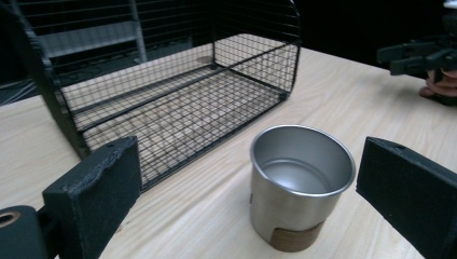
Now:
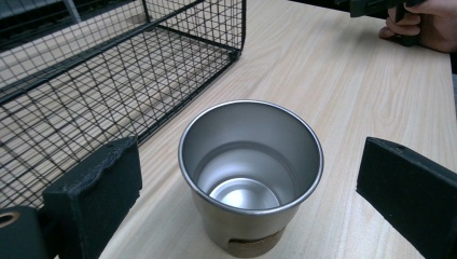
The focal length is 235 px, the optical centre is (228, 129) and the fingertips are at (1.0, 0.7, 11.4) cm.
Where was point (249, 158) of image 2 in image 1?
[294, 172]
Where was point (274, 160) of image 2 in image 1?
[314, 176]
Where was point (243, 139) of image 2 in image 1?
[291, 157]
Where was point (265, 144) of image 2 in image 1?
[308, 162]
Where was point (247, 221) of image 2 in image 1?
[294, 204]
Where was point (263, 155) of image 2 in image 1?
[305, 172]
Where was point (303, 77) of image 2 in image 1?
[343, 120]
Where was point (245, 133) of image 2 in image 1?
[294, 151]
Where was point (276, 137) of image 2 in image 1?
[318, 157]
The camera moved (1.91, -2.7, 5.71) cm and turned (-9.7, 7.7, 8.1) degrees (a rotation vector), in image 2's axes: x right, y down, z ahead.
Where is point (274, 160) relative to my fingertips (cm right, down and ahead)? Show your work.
In image 1: (314, 176)
Lens distortion: small
With the camera's turn undone = (314, 176) rotated by (9.7, -7.7, -8.1) degrees = (281, 125)
Shift in y = 125 − 160 = -35 px
Pixels from centre = 125 − 129 = -4 px
Depth = (focal length × move down − pixels from centre × move ahead) / shift = (235 × (-2.7) − (-4) × 5.71) / (-35) = (-634.5 − (-22.84)) / (-35) = -611.66 / (-35) = 17.5 cm
Right of the camera = (x − centre x) × depth / focal length = (274 − 228) × 17.5 / 235 = 3.4 cm
Down from the camera = (y − centre y) × depth / focal length = (160 − 129) × 17.5 / 235 = 2.3 cm
From the fingertips = (right, down, depth) − fingertips = (3.4, 2.3, 17.5) − (1.0, 0.7, 11.4) = (2.4, 1.6, 6.1) cm
Between the fingers? no
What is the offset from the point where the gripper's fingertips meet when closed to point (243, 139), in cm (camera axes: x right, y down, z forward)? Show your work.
In image 1: (291, 157)
Lens distortion: small
With the camera's turn undone = (291, 157) rotated by (9.7, -7.7, -8.1) degrees = (258, 110)
Shift in y = 110 − 139 = -29 px
Pixels from centre = 110 − 129 = -19 px
Depth = (focal length × move down − pixels from centre × move ahead) / shift = (235 × (-2.7) − (-19) × 5.71) / (-29) = (-634.5 − (-108.49)) / (-29) = -526.01 / (-29) = 18.1 cm
Right of the camera = (x − centre x) × depth / focal length = (243 − 228) × 18.1 / 235 = 1.2 cm
Down from the camera = (y − centre y) × depth / focal length = (139 − 129) × 18.1 / 235 = 0.8 cm
From the fingertips = (right, down, depth) − fingertips = (1.2, 0.8, 18.1) − (1.0, 0.7, 11.4) = (0.2, 0.1, 6.7) cm
Between the fingers? no
